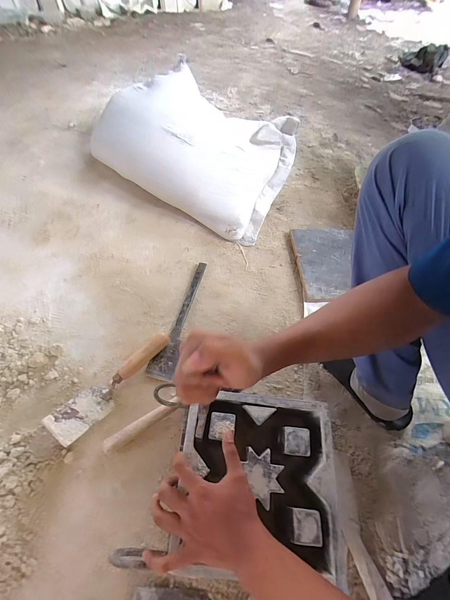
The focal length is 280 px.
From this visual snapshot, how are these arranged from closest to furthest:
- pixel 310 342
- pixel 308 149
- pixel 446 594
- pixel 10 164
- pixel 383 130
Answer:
1. pixel 310 342
2. pixel 446 594
3. pixel 10 164
4. pixel 308 149
5. pixel 383 130

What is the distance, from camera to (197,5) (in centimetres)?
147.9

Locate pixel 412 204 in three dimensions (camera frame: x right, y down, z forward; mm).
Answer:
(269, -137, 397)

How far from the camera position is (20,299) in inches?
26.83

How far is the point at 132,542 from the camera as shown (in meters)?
0.459

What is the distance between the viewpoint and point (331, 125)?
4.170 feet

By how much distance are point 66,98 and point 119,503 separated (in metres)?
1.461

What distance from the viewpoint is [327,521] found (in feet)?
1.299

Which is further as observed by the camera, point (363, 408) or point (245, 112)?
point (245, 112)

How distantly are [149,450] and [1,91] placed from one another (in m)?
1.811

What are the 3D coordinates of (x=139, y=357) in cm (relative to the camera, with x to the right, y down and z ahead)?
(-17.6, 11.9, 57.2)

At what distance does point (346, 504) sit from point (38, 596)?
0.515 meters

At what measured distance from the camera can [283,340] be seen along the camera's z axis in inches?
12.92

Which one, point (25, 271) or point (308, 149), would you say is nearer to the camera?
point (25, 271)

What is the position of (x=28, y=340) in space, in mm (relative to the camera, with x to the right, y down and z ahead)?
(-444, 91, 628)

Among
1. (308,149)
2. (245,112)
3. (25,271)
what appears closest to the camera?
(25,271)

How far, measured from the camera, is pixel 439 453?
0.554m

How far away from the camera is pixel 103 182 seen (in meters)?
0.919

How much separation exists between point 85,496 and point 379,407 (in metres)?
0.569

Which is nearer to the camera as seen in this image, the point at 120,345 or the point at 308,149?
the point at 120,345

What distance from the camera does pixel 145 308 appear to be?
2.238 ft

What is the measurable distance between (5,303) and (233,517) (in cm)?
68.8

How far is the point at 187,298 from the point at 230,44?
1.653 meters
